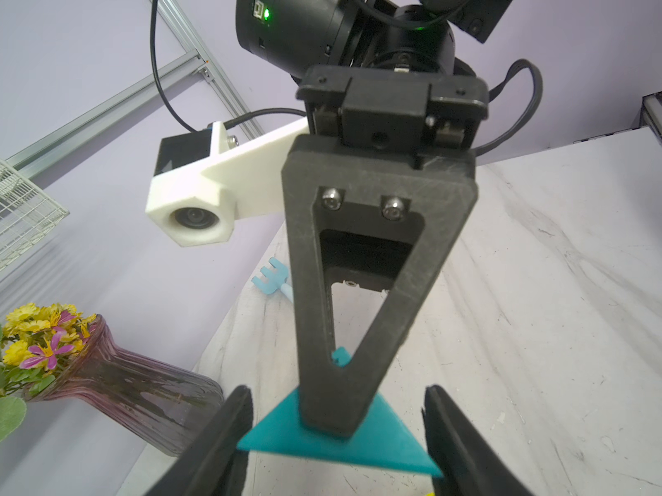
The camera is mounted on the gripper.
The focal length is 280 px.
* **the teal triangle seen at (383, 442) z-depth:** 77 mm
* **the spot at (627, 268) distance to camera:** 284 mm
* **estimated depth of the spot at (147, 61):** 556 mm
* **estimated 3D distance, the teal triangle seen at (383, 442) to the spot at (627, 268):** 365 mm
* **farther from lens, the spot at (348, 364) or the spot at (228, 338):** the spot at (228, 338)
